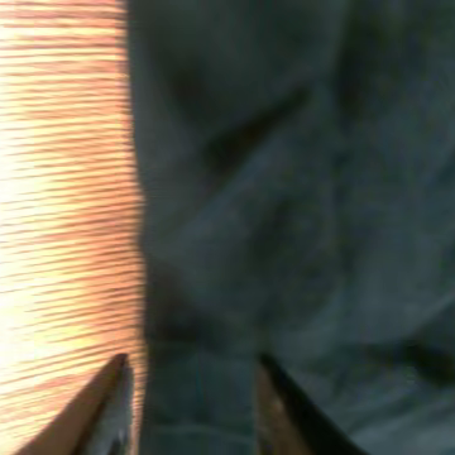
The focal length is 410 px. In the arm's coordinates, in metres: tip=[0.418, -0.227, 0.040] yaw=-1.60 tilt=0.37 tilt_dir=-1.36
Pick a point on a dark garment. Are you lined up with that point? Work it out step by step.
Dark garment: at (368, 130)
Where the gripper would land: (142, 277)
Offset right in the image ≈ 0.081 m
Offset up in the image ≈ 0.047 m
Image right, in the arm's axes = (cos(yaw), sin(yaw)) = (cos(-1.60), sin(-1.60)) = (-0.029, -1.000)
Image up, in the arm's axes = (-sin(yaw), cos(yaw)) = (1.000, -0.029)
Move = offset right × image right + offset up × image up = 0.081 × (-0.029, -1.000) + 0.047 × (1.000, -0.029) = (0.045, -0.082) m
Target = tip + move = (0.418, -0.227) + (0.045, -0.082) = (0.463, -0.309) m
Length of the move = √(0.045² + (-0.082)²) = 0.094 m
Lined up (within 0.02 m)? 0.094 ≥ 0.02, so no
